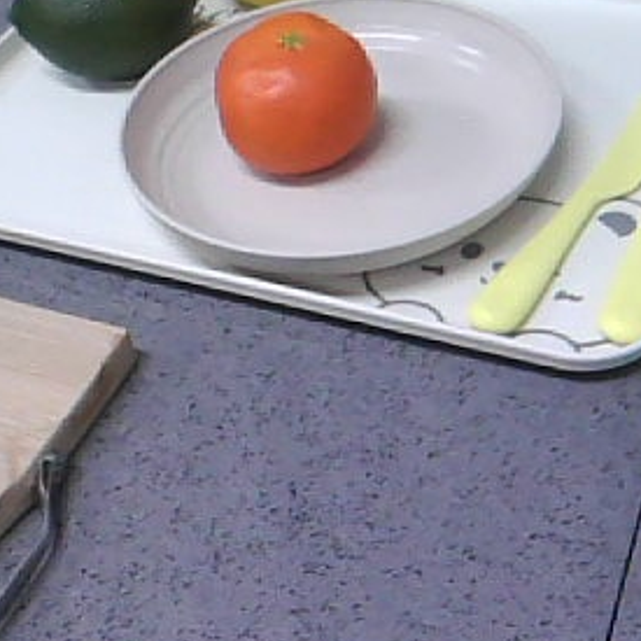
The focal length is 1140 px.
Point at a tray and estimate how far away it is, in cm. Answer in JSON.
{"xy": [10, 157], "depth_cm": 56.1}
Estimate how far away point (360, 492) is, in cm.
41.0
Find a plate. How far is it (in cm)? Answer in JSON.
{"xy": [460, 141], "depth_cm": 53.4}
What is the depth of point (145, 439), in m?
0.437
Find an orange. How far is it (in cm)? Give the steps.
Position in the image: (294, 80)
Edges: (259, 21), (331, 165)
Apparent size = √((331 - 259)² + (165 - 21)²) = 161 px
Physical size ≈ 6.8 cm
Depth = focal length × physical size / apparent size = 1140 × 6.8 / 161 = 48.1 cm
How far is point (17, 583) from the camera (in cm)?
39.1
